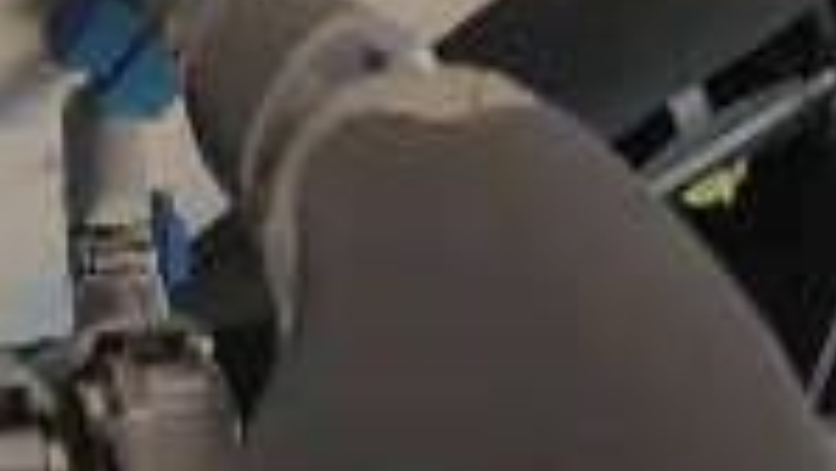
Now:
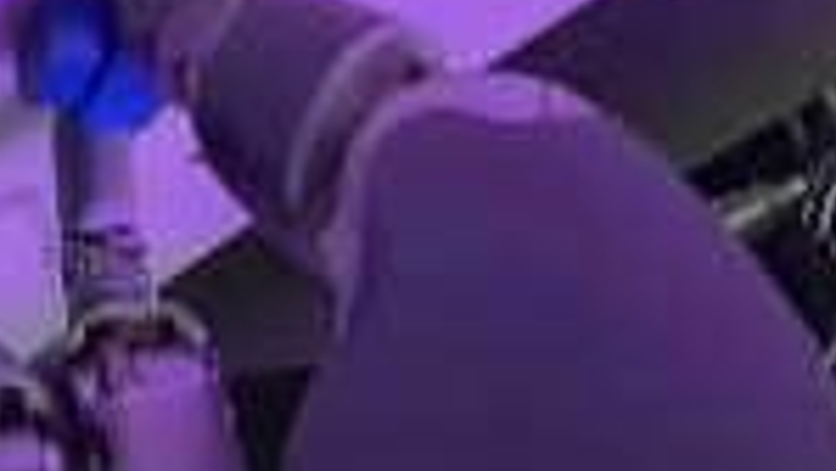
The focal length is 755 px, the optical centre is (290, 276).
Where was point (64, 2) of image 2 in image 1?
out of view
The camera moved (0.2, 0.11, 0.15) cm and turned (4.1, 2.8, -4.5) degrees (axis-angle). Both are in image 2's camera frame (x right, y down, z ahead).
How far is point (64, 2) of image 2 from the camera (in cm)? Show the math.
Match in image 1: out of view, so can't triangulate
Depth ≈ 11.8 cm
